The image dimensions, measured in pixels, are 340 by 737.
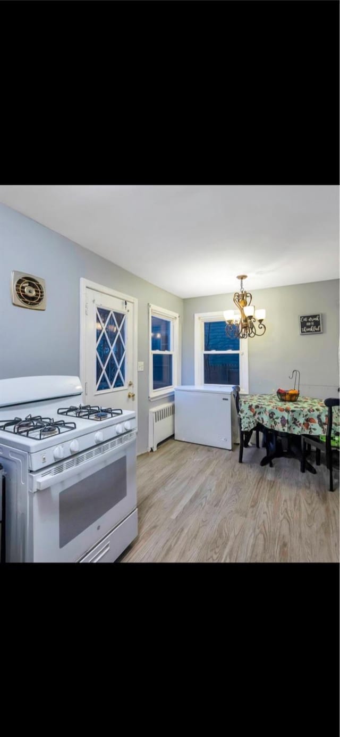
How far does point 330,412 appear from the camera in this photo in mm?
2211

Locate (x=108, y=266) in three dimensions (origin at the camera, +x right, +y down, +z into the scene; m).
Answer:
(-0.62, -1.02, 2.47)

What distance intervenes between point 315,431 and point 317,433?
23mm

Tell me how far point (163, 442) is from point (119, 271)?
2.29 metres

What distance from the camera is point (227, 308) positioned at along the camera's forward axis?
375cm

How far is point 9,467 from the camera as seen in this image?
105cm

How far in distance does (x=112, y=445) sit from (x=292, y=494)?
1.76 m

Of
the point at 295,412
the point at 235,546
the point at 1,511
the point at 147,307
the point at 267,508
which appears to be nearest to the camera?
the point at 1,511

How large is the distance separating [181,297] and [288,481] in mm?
2934

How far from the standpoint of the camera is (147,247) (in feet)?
7.08

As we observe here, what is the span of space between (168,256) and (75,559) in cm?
234

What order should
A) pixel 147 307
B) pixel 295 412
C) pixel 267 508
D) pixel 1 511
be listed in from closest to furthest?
pixel 1 511, pixel 267 508, pixel 295 412, pixel 147 307

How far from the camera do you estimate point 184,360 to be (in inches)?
162

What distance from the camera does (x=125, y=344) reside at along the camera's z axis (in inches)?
109

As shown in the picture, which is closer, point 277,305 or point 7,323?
point 7,323

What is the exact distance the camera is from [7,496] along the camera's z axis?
1.04 meters

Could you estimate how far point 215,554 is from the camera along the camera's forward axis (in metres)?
1.48

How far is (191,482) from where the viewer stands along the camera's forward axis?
2387mm

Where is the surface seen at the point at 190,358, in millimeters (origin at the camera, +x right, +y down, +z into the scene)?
(338, -158, 4086)

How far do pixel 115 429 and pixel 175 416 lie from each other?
2264mm

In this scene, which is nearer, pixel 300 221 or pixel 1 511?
pixel 1 511

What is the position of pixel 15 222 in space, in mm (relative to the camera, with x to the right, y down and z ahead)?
(-1021, -963, 1631)

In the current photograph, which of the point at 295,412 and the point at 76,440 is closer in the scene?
the point at 76,440
